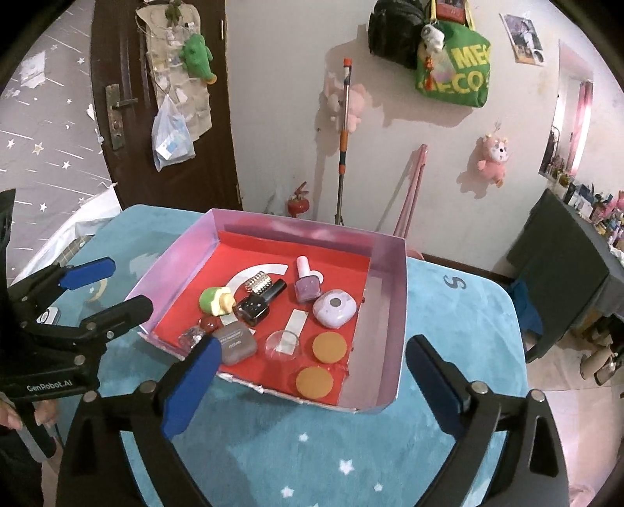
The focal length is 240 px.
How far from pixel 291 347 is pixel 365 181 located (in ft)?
3.70

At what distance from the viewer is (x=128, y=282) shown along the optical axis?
0.34 meters

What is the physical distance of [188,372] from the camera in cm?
7.4

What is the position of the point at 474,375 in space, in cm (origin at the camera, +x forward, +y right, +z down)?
(23.3, 20.7, 13.4)

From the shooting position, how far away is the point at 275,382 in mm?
240

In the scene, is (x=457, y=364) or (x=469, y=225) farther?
(x=469, y=225)

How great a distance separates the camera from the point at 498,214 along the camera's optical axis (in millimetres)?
1018

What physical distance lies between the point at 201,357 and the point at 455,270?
0.41 meters

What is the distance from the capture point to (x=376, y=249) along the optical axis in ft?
1.10

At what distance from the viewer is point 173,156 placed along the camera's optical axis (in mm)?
758

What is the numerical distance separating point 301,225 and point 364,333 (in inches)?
6.95

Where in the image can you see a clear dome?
[283,345]

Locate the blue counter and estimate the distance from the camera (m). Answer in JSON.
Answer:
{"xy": [449, 312], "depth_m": 0.306}

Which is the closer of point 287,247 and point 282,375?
point 282,375

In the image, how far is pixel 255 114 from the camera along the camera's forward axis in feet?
3.58

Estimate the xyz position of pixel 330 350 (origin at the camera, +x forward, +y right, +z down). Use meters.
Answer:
(0.251, 0.020, 0.088)

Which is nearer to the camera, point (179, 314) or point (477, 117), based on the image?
point (179, 314)

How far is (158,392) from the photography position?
0.06m

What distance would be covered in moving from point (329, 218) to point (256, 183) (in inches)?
20.23
